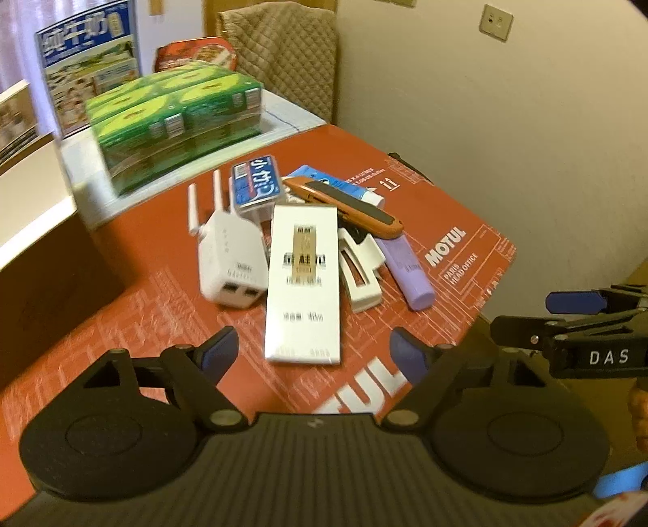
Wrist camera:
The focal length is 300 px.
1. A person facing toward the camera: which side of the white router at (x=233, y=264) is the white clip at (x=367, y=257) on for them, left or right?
left
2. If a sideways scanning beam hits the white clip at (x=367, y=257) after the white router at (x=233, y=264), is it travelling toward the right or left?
right
